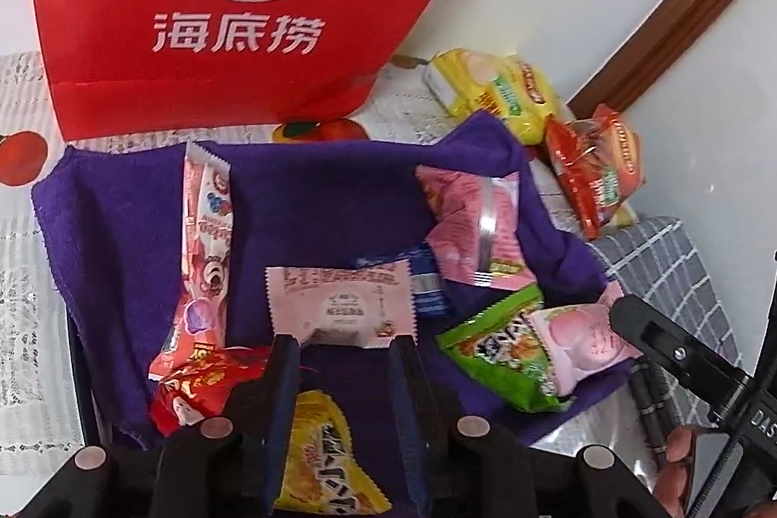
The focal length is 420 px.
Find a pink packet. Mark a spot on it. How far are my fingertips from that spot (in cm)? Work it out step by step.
Where the fingertips would meet: at (341, 350), depth: about 13.1 cm
Pink packet: at (473, 239), depth: about 25.6 cm
Ahead = object depth - fingertip depth = 25.6 - 13.1 = 12.5 cm
Right of the fingertips: about 8.2 cm
Down from the fingertips: about -3.6 cm
Straight-line distance = sqrt(ahead^2 + right^2 + down^2) = sqrt(12.5^2 + 8.2^2 + (-3.6)^2) = 15.4 cm
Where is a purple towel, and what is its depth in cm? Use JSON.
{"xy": [309, 202], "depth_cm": 26.3}
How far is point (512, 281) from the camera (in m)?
0.255
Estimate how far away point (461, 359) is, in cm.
23.9
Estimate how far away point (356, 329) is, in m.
0.210
